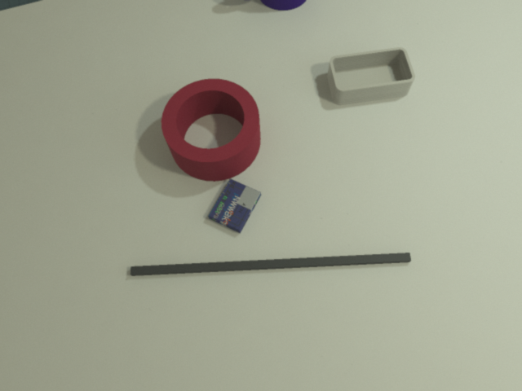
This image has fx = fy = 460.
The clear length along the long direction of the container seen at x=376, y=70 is 89 millimetres.
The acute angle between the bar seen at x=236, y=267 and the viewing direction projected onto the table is 88°.
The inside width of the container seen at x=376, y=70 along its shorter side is 46 millimetres.
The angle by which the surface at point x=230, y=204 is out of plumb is 90°.
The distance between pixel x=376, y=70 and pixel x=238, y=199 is 248 millimetres.
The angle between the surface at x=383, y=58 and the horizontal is 90°.
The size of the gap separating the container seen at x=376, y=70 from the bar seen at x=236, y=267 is 193 millimetres.
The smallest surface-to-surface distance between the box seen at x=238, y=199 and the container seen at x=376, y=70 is 153 millimetres.
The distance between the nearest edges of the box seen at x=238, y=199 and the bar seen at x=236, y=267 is 33 millimetres.
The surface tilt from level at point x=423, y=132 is 0°.
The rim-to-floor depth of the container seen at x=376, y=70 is 26 millimetres.
